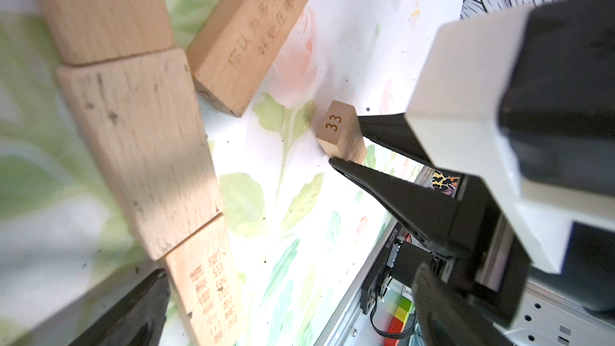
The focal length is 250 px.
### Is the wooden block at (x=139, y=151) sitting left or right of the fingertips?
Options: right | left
left

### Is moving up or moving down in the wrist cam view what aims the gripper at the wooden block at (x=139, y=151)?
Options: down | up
up

